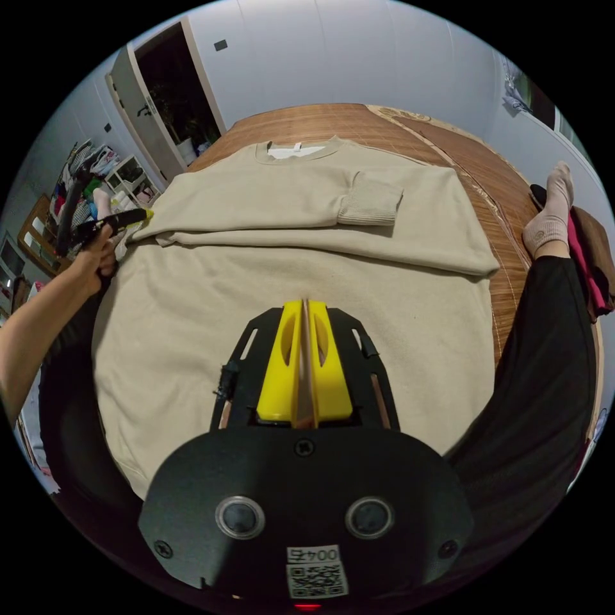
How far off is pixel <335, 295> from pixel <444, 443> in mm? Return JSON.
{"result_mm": 187}
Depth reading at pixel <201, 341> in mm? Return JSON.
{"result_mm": 171}
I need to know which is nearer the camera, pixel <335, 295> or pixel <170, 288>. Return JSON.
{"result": "pixel <335, 295>"}
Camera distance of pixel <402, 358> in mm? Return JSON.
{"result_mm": 146}
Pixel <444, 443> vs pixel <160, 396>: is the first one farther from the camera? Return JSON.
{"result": false}
